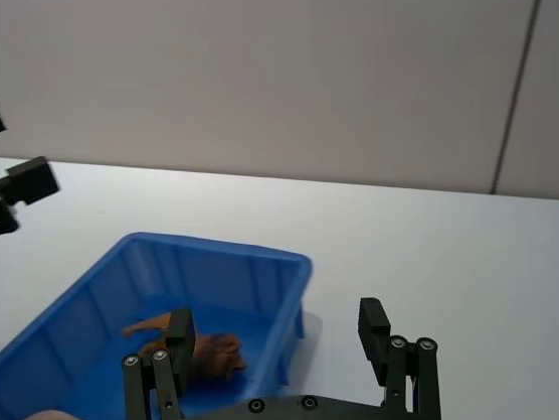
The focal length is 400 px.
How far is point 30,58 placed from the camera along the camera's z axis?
0.626 metres

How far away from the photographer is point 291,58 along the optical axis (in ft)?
1.670

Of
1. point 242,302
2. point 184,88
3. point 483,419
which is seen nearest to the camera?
point 483,419

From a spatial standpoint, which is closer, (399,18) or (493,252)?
(493,252)

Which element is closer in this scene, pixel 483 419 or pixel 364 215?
pixel 483 419

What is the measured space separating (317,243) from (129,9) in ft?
1.345

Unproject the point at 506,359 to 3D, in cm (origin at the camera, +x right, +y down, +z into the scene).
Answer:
(17.6, 11.6, 31.1)

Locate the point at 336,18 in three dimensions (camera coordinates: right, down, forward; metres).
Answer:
(0.067, -0.226, 0.469)

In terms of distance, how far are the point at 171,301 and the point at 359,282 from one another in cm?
18.7

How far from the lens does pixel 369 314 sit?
0.515 feet

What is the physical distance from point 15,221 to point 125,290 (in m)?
0.194

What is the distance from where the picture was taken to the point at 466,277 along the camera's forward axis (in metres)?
0.391

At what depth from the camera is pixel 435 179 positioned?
1.751 ft

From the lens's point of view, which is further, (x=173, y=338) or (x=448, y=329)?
(x=448, y=329)

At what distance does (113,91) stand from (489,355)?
60.2 centimetres

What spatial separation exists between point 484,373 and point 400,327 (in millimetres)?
69

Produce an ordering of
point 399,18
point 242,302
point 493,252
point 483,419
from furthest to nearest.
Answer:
point 399,18 → point 493,252 → point 242,302 → point 483,419

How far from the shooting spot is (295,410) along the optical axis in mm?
101

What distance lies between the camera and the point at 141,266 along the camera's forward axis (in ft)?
1.222

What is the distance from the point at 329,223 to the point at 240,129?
203 millimetres

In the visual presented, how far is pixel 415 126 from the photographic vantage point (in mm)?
506

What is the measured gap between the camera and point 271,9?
0.485m

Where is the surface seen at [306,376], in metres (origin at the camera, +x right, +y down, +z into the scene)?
(0.021, 0.130, 0.309)
